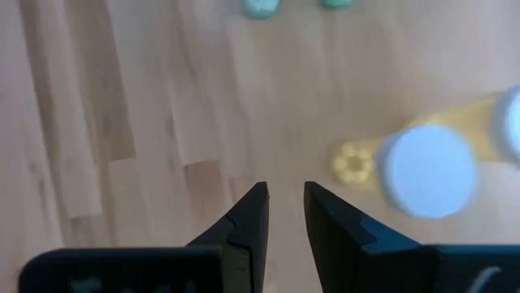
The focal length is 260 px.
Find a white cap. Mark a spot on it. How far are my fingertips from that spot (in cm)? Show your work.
Where the fingertips would meet: at (290, 191), depth ≈ 10.9 cm
White cap: at (426, 159), depth ≈ 13.8 cm
Ahead = object depth − fingertip depth = 13.8 − 10.9 = 2.9 cm
Right of the fingertips ≈ 7.5 cm
Down from the fingertips ≈ -1.2 cm
Total distance = √(ahead² + right² + down²) = √(2.9² + 7.5² + (-1.2)²) = 8.1 cm
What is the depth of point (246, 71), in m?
0.28
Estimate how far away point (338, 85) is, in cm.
28.6
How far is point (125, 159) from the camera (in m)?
0.27
